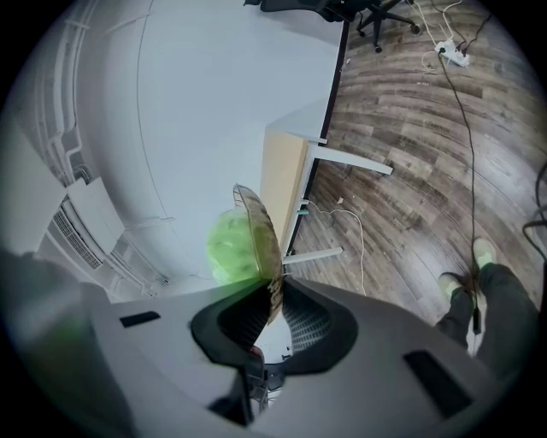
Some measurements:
Estimate the camera's range to the spot at pixel (343, 172). Approximately 1185 mm.
Estimate the camera's range to the spot at pixel (187, 145). Approximately 1090 mm.
Estimate the camera's range to the spot at pixel (305, 167). Approximately 547 mm.
Estimate the camera's range to the spot at pixel (246, 99). Approximately 958 mm.
